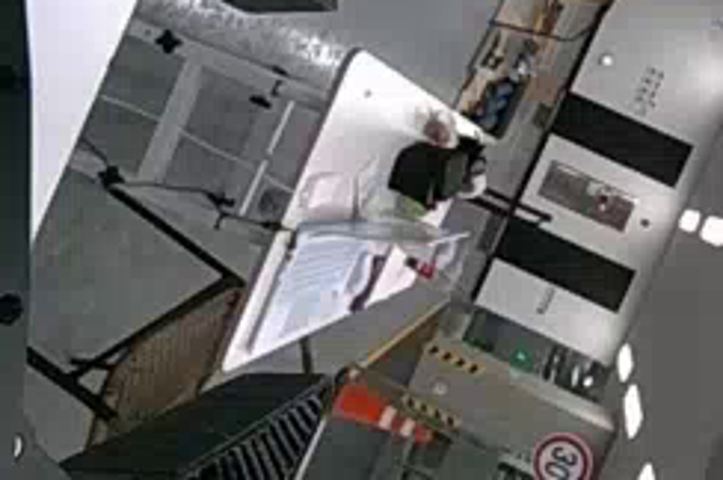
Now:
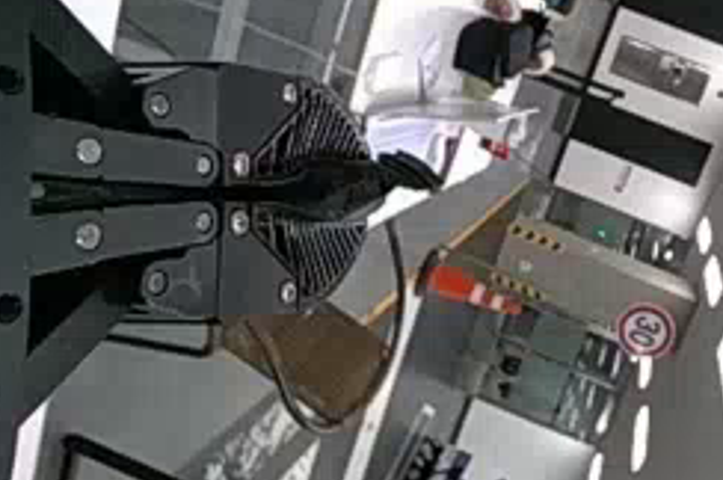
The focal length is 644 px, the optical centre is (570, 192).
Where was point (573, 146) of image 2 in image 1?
[497, 266]
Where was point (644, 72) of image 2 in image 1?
[572, 197]
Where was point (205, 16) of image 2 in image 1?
[144, 123]
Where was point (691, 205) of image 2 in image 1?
[613, 331]
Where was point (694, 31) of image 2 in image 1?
[622, 161]
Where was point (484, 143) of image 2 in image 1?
[410, 262]
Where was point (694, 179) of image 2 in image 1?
[617, 304]
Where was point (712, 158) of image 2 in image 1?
[634, 285]
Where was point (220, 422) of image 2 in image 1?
out of view
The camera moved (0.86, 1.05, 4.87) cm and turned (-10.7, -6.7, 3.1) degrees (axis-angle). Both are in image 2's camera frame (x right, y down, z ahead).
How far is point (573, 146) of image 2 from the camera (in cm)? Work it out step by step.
Match in image 1: (497, 266)
Lens distortion: small
With the camera's turn undone = (497, 266) rotated by (10.7, 6.7, -3.1) degrees = (574, 147)
Shift in x = 574 - 573 = 1 px, too small to triangulate
Estimated depth ≈ 973.8 cm
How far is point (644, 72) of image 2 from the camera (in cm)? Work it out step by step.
Match in image 1: (572, 197)
Lens distortion: small
With the camera's turn undone = (572, 197) rotated by (10.7, 6.7, -3.1) degrees = (645, 73)
Shift in x = 645 - 644 = 1 px, too small to triangulate
Estimated depth ≈ 949.9 cm
